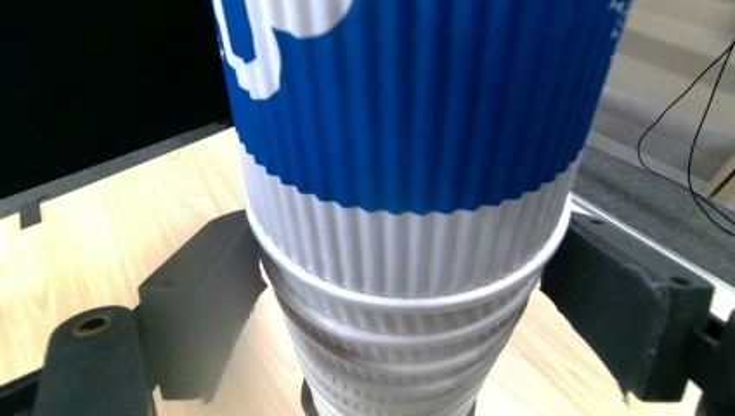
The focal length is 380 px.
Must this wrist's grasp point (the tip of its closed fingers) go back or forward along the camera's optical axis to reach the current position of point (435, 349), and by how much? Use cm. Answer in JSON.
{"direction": "back", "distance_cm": 4.0}

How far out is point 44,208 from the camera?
0.466 m

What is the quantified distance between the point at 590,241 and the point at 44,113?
148.7 centimetres

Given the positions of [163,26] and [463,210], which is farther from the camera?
[163,26]

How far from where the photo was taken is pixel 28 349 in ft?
1.126

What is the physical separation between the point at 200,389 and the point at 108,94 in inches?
56.17

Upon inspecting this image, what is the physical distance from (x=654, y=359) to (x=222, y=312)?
3.10 inches

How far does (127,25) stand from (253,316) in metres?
1.174

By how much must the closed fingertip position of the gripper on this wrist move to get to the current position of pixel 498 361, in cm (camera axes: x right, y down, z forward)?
(10.5, 12.6, 21.1)

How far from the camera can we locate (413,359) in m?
0.075

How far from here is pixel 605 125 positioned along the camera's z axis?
1.550 m

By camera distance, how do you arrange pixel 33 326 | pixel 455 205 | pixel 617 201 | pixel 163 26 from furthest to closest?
pixel 617 201 → pixel 163 26 → pixel 33 326 → pixel 455 205

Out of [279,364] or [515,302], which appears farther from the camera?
[279,364]

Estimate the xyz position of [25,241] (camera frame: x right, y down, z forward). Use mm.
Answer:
(-394, 40, 431)

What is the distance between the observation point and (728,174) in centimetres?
124.5

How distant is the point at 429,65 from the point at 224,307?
0.058 meters

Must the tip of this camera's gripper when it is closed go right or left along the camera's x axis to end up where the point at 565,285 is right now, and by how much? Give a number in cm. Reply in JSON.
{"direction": "right", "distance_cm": 3.8}

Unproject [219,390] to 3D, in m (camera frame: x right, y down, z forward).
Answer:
(-0.123, 0.153, 0.312)

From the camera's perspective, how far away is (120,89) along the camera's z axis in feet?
3.929

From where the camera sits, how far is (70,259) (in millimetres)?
413

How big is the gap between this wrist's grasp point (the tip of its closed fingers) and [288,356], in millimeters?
263

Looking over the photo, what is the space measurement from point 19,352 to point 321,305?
0.427 metres

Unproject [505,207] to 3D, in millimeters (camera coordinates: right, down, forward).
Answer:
(20, 0, 54)

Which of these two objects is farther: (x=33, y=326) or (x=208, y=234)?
(x=33, y=326)

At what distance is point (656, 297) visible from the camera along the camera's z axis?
0.064m

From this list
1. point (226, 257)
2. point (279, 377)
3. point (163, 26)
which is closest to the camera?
point (226, 257)

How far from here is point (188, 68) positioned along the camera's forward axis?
4.188 ft
